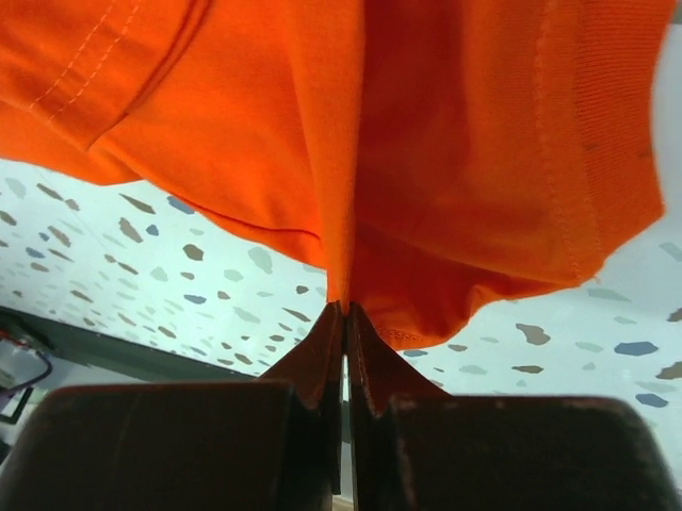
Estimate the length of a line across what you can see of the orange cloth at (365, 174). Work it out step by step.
Real size ≈ 21.8 cm
Edges: (71, 174), (654, 174)
Apparent size = 654 − 71 = 583 px
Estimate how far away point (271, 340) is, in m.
0.297
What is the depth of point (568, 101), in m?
0.105
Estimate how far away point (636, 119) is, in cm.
10.5
